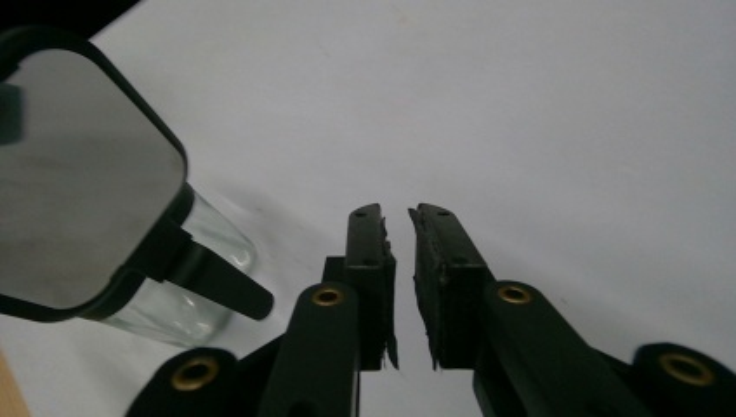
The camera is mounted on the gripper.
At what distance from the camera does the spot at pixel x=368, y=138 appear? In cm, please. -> 26.8cm.
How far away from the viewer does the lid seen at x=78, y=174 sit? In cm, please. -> 10.6cm.
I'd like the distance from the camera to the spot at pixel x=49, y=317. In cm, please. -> 11.4cm.
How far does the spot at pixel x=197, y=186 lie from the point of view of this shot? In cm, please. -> 28.3cm.
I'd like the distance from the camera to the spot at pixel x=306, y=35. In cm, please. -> 34.9cm.
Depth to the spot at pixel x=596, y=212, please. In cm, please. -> 20.5cm.
